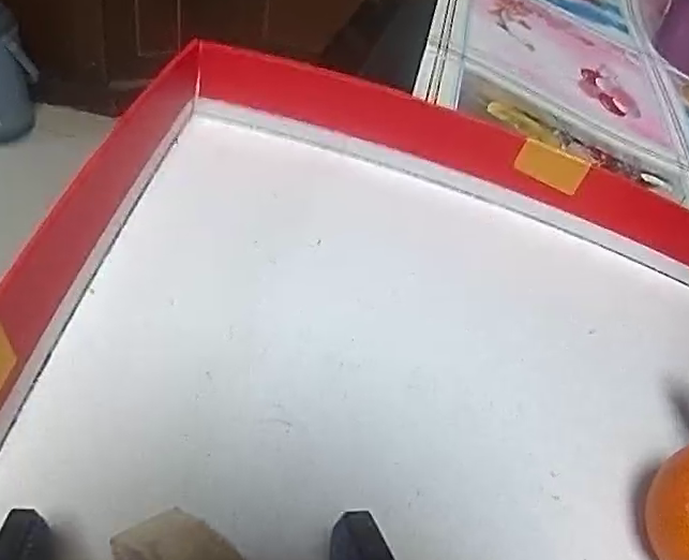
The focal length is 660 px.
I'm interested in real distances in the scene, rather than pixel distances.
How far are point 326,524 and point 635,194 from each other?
15.9cm

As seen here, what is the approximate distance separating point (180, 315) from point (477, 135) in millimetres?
115

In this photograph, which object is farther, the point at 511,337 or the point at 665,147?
the point at 665,147

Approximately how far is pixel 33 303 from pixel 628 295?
18.7 cm

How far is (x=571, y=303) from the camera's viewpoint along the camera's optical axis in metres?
0.204

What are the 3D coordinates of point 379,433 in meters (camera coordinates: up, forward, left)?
(-0.036, 0.153, -0.009)

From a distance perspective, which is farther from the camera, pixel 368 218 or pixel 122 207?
pixel 368 218

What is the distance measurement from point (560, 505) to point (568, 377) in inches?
1.64

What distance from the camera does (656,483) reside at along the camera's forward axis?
147 millimetres

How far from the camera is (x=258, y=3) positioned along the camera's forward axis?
1.414 metres

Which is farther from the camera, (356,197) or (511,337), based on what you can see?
(356,197)

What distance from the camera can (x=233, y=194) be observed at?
19.8cm

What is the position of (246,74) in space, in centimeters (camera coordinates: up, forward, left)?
(6.8, 21.1, 3.0)

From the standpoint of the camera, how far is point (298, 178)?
8.24 inches

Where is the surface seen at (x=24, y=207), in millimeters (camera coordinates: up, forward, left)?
(166, 1275, 666)

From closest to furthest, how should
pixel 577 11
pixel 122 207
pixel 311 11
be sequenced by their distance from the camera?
pixel 122 207 < pixel 577 11 < pixel 311 11

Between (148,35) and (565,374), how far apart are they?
1.458m

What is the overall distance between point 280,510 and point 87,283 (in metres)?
0.076

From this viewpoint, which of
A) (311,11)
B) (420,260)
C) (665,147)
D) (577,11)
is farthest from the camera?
(311,11)

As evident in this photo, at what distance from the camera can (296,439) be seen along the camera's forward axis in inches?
5.78

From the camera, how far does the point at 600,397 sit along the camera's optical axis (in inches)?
7.09

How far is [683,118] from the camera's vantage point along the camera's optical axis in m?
0.358

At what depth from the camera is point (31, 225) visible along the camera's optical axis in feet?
4.077
